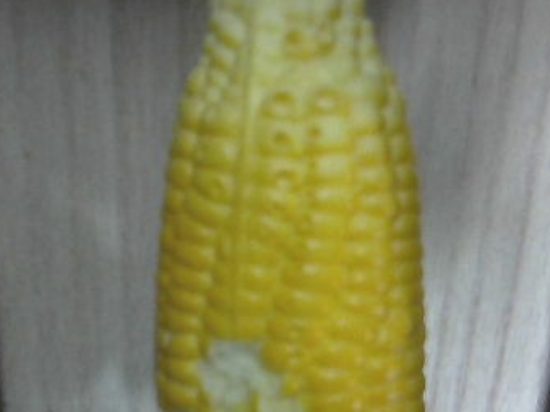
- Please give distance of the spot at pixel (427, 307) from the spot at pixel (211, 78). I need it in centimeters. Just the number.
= 9.0
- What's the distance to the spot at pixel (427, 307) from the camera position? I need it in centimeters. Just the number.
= 17.8
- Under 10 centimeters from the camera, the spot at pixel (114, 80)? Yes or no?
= no
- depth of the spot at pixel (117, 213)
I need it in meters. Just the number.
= 0.159
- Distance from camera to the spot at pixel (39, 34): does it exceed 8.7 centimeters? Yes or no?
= yes
